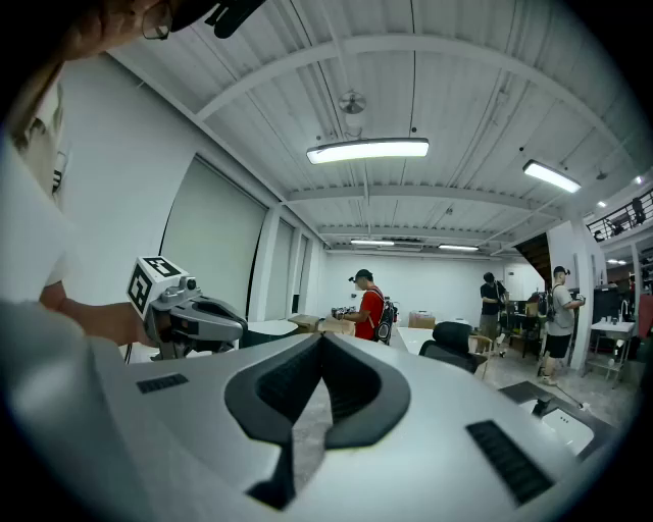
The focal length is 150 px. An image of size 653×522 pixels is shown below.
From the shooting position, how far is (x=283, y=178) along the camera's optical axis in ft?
7.673

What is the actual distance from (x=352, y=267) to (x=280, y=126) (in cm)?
452.6

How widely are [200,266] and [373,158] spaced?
2689 millimetres

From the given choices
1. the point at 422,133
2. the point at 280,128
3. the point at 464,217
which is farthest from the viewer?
the point at 464,217

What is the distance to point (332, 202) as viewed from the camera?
3001mm

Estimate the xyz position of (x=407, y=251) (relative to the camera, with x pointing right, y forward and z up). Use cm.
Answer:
(252.8, 456.8, 23.8)

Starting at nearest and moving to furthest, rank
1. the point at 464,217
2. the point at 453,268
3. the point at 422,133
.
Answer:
the point at 422,133
the point at 464,217
the point at 453,268

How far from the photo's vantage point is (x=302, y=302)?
422.2 cm

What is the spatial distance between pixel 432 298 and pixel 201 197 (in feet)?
20.059

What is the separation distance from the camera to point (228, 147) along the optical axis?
1441 millimetres

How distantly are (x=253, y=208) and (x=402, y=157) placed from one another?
2.461 m

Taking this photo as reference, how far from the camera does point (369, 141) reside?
118.5 centimetres

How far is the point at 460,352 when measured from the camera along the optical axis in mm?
734

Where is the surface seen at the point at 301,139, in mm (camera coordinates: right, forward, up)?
(-302, 1536, 1400)

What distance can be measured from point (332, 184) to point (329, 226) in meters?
1.894

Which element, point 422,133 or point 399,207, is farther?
point 399,207

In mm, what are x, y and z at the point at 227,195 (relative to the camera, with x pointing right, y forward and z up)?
(-1515, 2009, 963)

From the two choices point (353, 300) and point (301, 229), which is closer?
point (301, 229)

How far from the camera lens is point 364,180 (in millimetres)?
1896

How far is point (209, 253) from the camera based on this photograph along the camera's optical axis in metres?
1.863

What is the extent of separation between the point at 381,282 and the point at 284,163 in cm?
439.3

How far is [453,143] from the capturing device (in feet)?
3.907

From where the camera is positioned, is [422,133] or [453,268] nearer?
[422,133]
